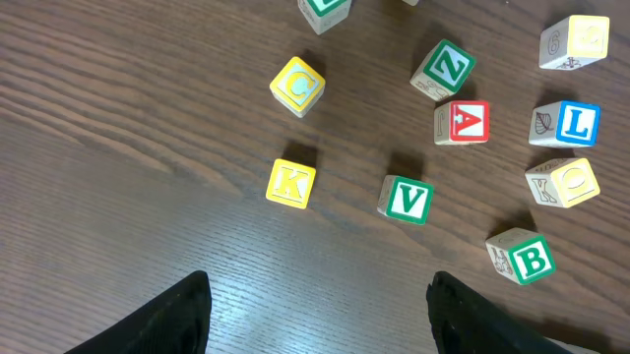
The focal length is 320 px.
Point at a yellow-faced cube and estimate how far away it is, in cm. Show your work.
Position in the image: (291, 180)
Endpoints: (270, 178), (310, 189)
Size in the image = √((310 − 270)² + (189 − 178)²) = 41 px
Actual size ≈ 3.0 cm
Depth = focal length × actual size ÷ size in the image = 320 × 3.0 ÷ 41 = 23.4 cm
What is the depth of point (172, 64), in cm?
25.4
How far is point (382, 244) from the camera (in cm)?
26.2
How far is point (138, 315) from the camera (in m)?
0.067
